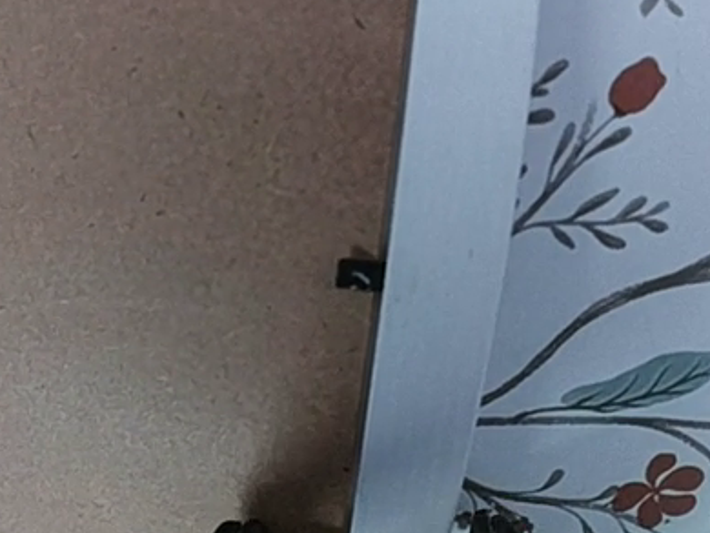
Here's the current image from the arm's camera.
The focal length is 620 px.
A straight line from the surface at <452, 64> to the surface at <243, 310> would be 45 millimeters long.
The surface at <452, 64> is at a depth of 73 millimeters.
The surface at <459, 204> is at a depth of 77 millimeters.
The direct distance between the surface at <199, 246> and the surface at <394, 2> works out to 44 millimeters.
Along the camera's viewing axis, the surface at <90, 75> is 85 millimeters out.
